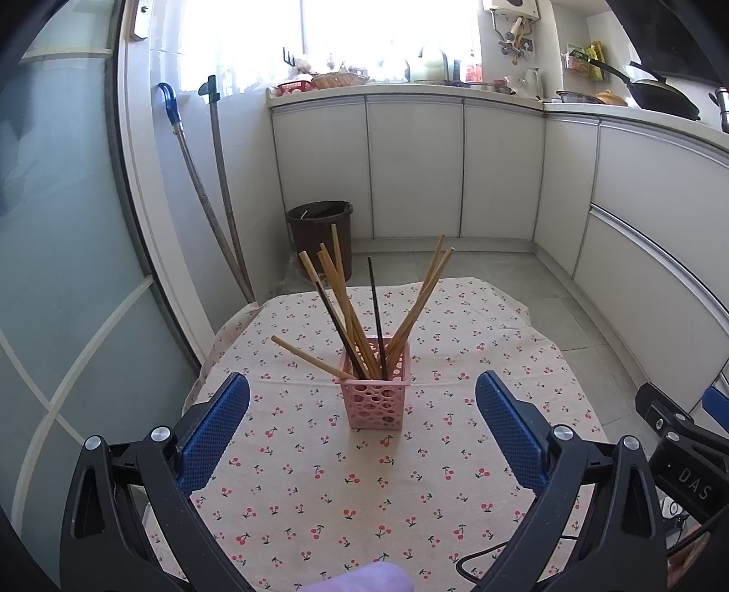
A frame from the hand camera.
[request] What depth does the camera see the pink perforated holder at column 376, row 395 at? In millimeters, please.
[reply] 285 mm
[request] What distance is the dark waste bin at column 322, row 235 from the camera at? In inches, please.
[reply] 38.5 in
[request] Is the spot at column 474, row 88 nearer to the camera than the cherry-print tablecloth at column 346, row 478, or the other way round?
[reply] the cherry-print tablecloth at column 346, row 478
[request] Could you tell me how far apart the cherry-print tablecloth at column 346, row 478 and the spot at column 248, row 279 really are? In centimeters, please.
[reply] 60.4 cm
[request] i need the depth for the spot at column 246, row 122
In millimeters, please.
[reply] 788 mm
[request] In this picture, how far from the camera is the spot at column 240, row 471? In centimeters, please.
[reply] 27.7 cm
